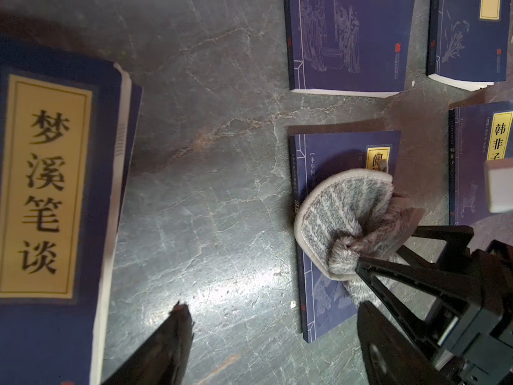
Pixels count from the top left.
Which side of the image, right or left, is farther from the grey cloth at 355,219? Left
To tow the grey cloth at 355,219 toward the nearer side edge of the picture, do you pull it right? Yes
